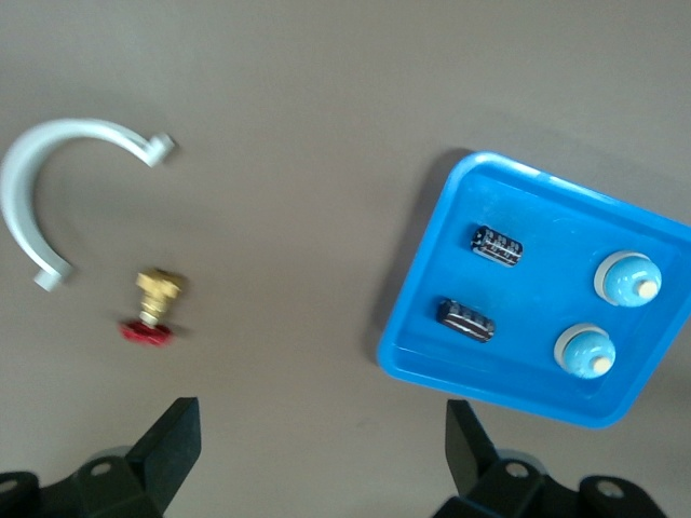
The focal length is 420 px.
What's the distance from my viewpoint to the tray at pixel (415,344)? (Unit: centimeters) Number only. 49.1
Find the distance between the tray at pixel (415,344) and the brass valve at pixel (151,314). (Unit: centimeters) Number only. 29.1
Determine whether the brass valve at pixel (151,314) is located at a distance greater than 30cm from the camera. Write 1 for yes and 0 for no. 1
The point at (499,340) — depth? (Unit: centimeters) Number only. 49.8
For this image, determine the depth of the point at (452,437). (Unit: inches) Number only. 5.5
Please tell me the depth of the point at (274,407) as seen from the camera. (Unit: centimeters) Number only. 50.8
